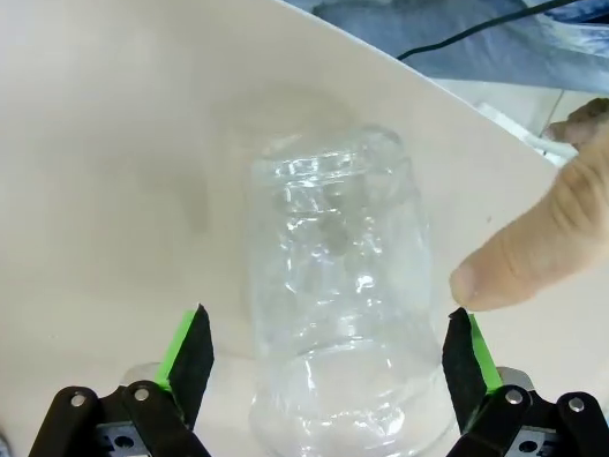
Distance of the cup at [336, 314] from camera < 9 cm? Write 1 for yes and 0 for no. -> 0
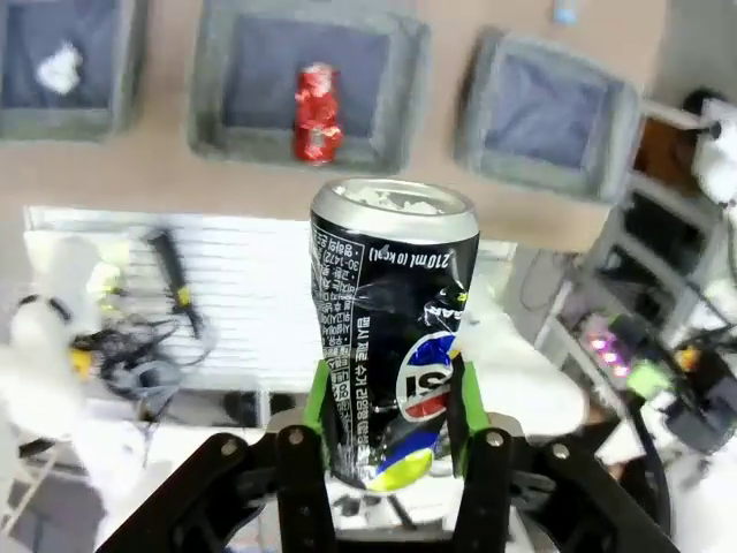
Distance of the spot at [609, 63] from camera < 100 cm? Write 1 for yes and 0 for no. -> 1
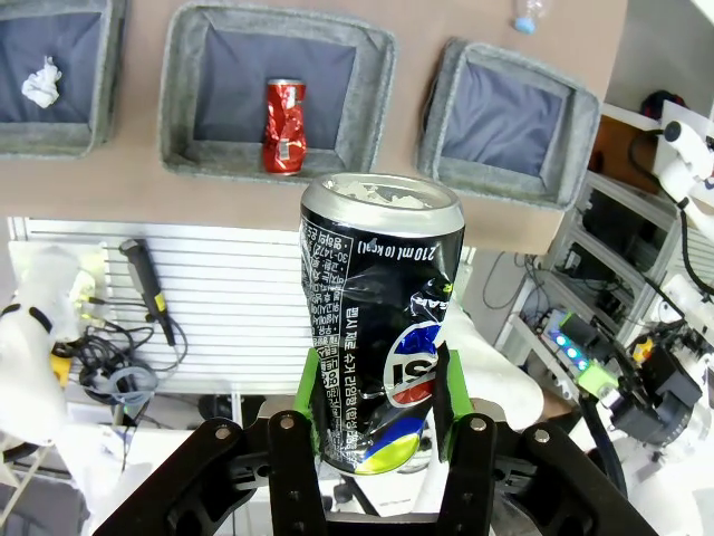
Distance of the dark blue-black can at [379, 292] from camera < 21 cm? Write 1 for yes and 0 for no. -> 1
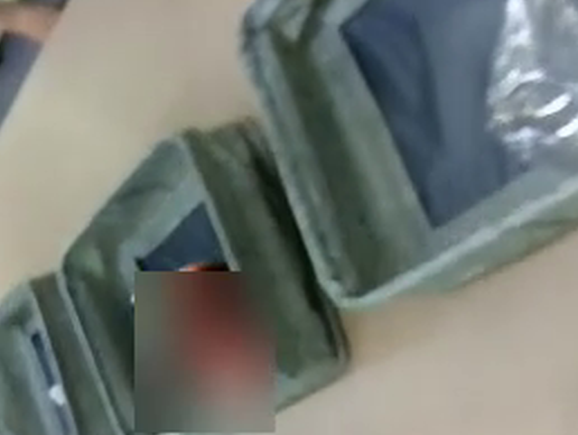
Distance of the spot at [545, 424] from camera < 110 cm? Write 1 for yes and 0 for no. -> 1
